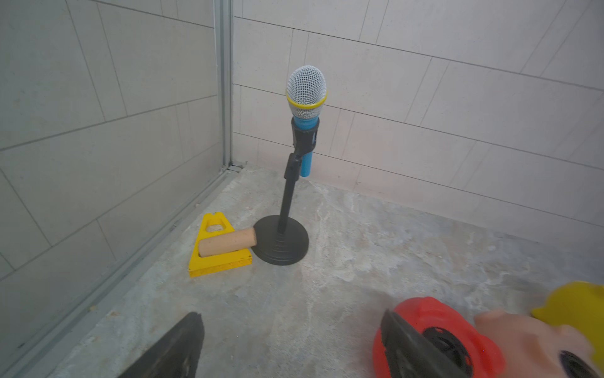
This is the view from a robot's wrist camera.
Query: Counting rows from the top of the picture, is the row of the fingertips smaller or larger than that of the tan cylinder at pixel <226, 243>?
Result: The row number is larger for the fingertips.
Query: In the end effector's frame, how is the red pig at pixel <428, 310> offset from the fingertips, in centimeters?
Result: Measured from the fingertips in the gripper frame, the red pig at pixel <428, 310> lies 14.4 centimeters to the right, 11.2 centimeters down and 8.7 centimeters forward.
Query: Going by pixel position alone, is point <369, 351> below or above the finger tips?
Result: Point <369, 351> appears below the finger tips in the picture.
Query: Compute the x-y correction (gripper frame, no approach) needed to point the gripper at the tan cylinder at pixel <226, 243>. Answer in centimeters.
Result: Move the gripper 10.3 centimeters to the left and 11.9 centimeters down.
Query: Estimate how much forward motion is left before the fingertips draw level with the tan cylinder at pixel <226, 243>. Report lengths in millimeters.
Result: Still 201 millimeters.
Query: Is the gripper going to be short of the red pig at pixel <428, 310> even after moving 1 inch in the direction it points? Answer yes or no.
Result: yes
